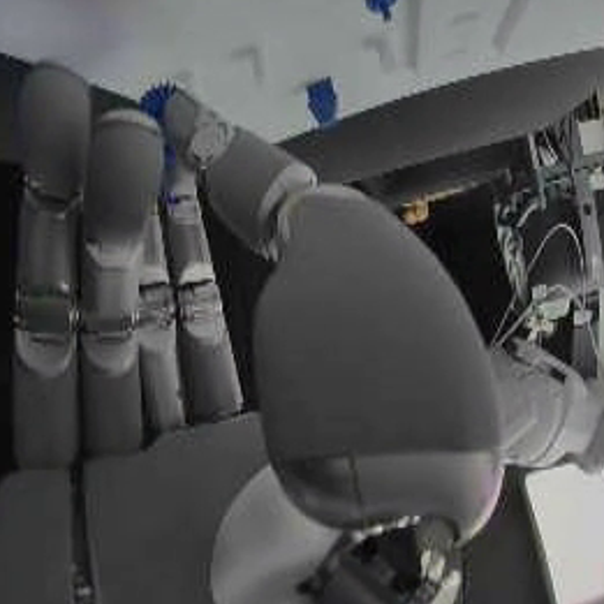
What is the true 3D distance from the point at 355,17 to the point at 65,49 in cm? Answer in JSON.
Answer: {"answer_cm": 13.7}
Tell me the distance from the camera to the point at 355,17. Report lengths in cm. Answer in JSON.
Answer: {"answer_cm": 12.7}
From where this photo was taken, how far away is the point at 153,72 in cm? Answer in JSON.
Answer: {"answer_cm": 12.8}
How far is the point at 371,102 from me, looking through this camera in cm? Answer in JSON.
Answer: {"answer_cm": 23.9}
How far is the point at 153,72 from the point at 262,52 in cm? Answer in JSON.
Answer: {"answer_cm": 5.8}
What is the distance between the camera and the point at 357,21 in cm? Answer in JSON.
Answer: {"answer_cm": 13.1}
